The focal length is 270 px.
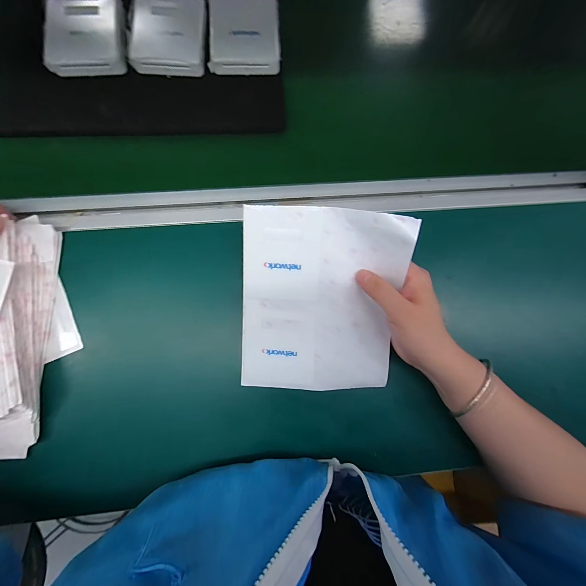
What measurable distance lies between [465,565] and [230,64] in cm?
52.7

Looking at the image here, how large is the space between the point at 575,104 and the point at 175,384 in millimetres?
746

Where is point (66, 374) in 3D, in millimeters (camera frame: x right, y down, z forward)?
(-243, 88, 287)

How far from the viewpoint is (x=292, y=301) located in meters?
0.27

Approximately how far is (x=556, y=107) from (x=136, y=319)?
0.75m

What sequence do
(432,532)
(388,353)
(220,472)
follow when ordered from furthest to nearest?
(388,353) → (220,472) → (432,532)

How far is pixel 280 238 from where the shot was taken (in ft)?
0.84

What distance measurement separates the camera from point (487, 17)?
54.3 centimetres

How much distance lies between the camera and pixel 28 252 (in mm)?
286

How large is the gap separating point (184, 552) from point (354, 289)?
24.1 cm

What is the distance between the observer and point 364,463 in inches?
11.36

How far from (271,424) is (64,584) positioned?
0.19 meters

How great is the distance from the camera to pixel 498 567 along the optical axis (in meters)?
0.19

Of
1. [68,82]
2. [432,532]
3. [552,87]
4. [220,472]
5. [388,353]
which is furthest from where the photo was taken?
[552,87]

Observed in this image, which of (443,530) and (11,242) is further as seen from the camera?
(11,242)

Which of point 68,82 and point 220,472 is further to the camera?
point 68,82

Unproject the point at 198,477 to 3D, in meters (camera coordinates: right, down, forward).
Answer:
(-0.088, 0.172, 0.250)

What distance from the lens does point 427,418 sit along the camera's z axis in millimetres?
285

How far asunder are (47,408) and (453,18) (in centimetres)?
98.9

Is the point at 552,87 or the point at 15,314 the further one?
the point at 552,87

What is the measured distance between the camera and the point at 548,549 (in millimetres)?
206

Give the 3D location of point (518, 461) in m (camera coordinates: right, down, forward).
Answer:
(0.215, 0.160, 0.255)

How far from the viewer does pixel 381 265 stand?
25.8cm
